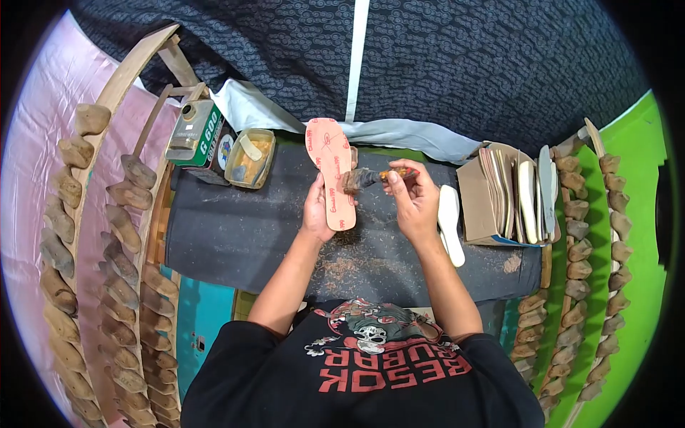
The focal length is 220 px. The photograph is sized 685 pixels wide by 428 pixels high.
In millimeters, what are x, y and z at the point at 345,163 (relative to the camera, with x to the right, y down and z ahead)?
(7, -104, 444)

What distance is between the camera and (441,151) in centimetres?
91.9

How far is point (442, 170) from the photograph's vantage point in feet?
2.244

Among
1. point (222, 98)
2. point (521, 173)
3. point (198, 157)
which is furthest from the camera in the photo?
point (222, 98)

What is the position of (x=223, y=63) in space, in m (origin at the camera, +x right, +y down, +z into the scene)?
(-0.394, -0.509, 0.528)

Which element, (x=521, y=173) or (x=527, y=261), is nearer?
(x=521, y=173)

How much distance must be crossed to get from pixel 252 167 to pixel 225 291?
22.35 inches

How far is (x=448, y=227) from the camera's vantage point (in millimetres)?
631

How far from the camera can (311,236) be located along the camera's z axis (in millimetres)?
428

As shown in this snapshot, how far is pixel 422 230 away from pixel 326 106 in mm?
550

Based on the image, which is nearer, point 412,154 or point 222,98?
point 222,98

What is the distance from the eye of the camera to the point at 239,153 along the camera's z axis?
616mm

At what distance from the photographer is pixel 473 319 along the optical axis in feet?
1.077

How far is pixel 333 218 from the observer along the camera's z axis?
1.439ft

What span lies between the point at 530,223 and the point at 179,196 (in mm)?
1132

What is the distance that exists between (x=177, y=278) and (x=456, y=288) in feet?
2.666

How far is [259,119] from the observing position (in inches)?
30.76

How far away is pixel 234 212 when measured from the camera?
0.626m

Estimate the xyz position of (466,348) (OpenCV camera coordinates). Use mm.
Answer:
(198, 212, 259)

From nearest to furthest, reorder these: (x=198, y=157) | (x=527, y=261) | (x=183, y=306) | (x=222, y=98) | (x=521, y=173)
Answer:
(x=198, y=157) → (x=521, y=173) → (x=222, y=98) → (x=527, y=261) → (x=183, y=306)

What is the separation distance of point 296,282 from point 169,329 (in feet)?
1.977

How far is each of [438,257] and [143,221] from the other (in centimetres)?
70.4

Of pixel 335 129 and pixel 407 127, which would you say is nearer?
pixel 335 129
